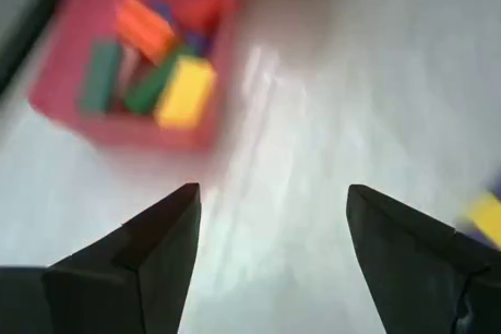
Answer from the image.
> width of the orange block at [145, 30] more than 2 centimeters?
Yes.
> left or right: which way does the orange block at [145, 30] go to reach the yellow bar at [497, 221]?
Right.
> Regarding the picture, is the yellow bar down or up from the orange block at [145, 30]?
Down.
